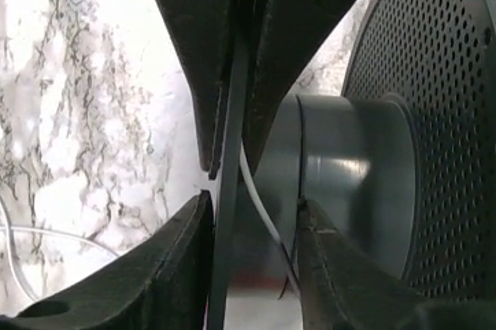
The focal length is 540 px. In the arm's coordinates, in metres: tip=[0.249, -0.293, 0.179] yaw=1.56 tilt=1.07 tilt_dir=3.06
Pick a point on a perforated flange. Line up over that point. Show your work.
Perforated flange: pixel (433, 48)
Going straight down, the gripper lands at: (247, 213)
Gap right in the picture ≈ 0.055 m
Gap up in the picture ≈ 0.051 m
Picture right, in the arm's axes = (cos(yaw), sin(yaw)) = (cos(1.56), sin(1.56)) = (0.011, 1.000)
Picture up, in the arm's axes = (-sin(yaw), cos(yaw)) = (-1.000, 0.011)
Move = gap right · picture right + gap up · picture up = 0.055 · (0.011, 1.000) + 0.051 · (-1.000, 0.011) = (-0.050, 0.056) m
Goal = tip + move = (0.249, -0.293) + (-0.050, 0.056) = (0.199, -0.237) m
Length of the move = √((-0.050)² + 0.056²) = 0.075 m
Lined up already (within 0.02 m)? 0.075 ≥ 0.02, so no
